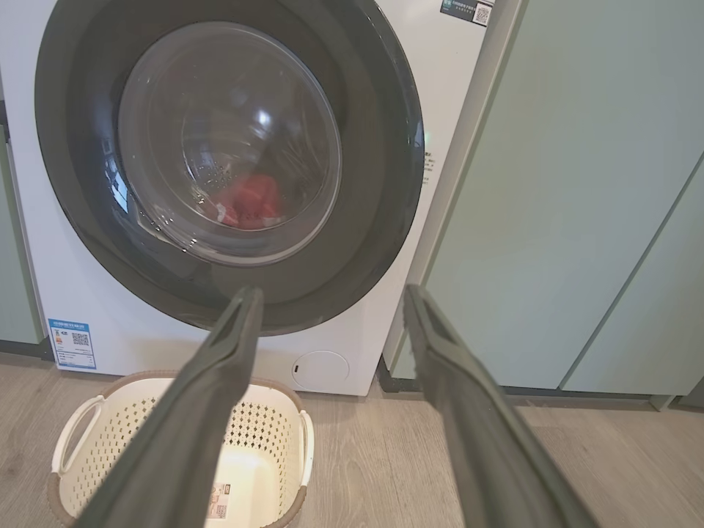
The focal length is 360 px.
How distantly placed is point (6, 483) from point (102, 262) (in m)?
0.37

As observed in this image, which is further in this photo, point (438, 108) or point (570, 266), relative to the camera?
point (570, 266)

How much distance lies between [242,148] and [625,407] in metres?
1.18

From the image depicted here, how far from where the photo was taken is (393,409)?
0.81 m

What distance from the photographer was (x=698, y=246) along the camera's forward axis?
2.293 feet

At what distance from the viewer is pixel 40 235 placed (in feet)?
1.74

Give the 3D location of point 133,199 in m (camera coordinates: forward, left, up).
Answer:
(0.523, 0.326, 0.097)

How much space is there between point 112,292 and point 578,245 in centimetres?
82.2

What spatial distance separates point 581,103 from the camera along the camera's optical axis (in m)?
0.53

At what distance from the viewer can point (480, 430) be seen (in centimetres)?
6.6

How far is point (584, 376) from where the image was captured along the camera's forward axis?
853mm

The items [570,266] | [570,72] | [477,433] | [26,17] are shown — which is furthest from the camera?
[570,266]

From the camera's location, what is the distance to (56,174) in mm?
462

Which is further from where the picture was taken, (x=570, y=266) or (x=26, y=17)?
(x=570, y=266)

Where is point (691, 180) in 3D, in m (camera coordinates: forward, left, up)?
(0.623, -0.602, 0.149)

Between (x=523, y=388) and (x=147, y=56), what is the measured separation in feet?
3.14

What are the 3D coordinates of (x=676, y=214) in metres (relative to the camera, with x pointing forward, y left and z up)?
(0.655, -0.600, 0.091)

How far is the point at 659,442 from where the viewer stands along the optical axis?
898 millimetres

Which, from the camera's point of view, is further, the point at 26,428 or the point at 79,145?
the point at 26,428

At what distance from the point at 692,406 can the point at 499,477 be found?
4.727ft

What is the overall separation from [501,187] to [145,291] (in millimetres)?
587

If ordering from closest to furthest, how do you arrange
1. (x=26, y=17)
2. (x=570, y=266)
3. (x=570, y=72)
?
(x=26, y=17) → (x=570, y=72) → (x=570, y=266)

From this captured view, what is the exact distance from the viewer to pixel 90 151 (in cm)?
47.2
